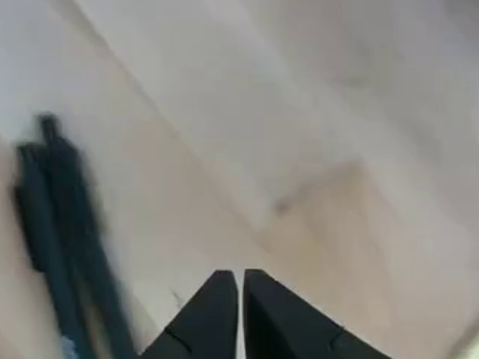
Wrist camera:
Measured along the approach axis, the fingertips are short of the black pen at pixel [31, 191] by 2.1 in.
To line up with the black pen at pixel [31, 191], the gripper must shift left.
